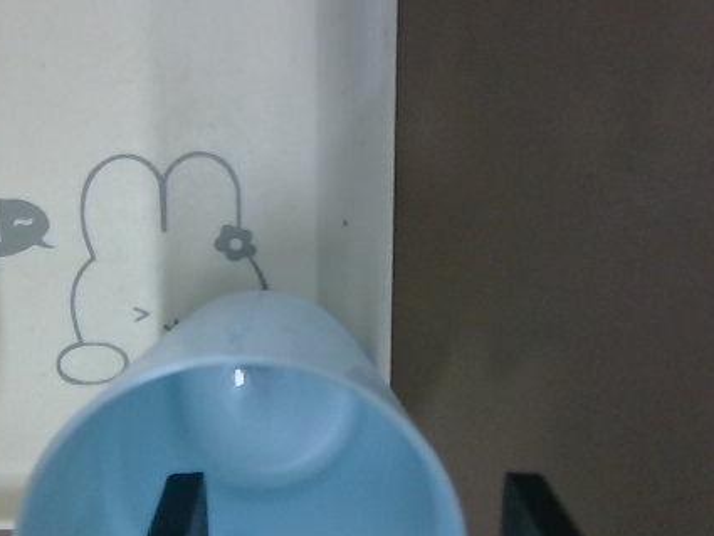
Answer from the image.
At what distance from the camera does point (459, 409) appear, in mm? Somewhere near 218 mm.
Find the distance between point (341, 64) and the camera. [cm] That's 19.2 cm.
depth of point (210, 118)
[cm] The depth is 19.4 cm.
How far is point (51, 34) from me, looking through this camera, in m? The camera is 0.186 m from point (51, 34).
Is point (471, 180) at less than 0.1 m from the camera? No.
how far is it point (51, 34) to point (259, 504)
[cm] 13.2 cm
